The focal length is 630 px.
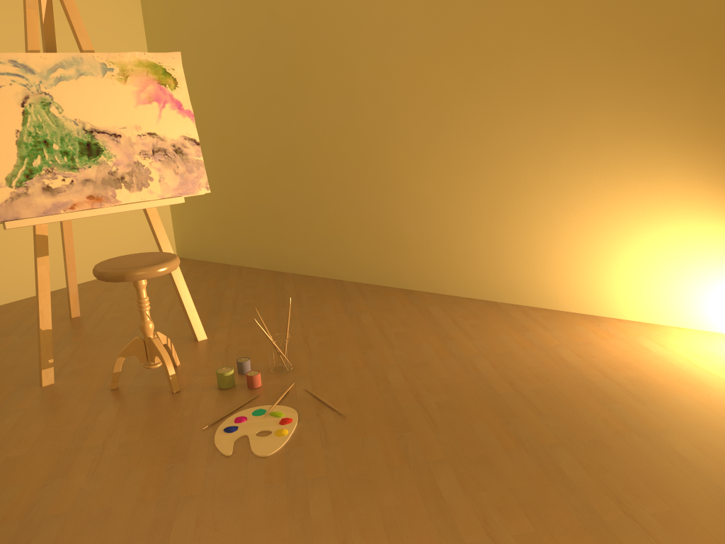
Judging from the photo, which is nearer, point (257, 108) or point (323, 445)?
point (323, 445)

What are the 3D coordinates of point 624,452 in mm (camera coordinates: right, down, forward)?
(835, 575, 1997)

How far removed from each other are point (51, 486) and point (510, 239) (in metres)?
2.44

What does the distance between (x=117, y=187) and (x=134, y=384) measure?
3.05ft

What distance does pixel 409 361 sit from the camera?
2814mm

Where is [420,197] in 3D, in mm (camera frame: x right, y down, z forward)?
(339, -435, 3693)

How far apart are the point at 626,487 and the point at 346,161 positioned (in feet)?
8.70

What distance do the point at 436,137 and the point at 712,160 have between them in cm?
139

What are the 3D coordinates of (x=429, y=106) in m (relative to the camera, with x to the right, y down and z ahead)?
(0.37, -0.92, 3.51)

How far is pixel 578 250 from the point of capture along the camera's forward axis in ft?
10.5

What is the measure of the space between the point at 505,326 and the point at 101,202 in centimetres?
204

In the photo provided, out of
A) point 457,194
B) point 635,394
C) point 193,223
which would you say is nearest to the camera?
point 635,394

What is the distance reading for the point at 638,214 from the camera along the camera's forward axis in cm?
299

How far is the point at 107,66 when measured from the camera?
296 centimetres

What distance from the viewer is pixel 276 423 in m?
2.32

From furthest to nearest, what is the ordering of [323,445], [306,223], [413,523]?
[306,223] → [323,445] → [413,523]

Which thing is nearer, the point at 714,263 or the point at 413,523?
the point at 413,523

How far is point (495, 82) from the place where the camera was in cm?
325

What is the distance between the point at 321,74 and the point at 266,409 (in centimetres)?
229

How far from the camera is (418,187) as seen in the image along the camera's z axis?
12.1 feet

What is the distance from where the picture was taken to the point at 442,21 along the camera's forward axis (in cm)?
335

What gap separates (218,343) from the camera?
3.20 metres

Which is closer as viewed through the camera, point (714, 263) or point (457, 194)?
point (714, 263)
